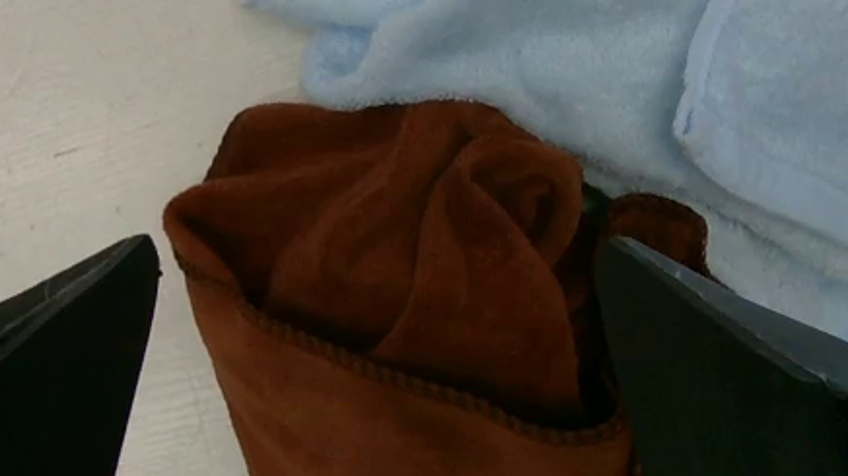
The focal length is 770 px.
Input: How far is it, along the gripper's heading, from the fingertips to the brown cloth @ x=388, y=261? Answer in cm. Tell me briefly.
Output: Close to 4.2 cm.
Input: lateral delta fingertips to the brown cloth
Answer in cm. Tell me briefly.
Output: Roughly 0.3 cm right.
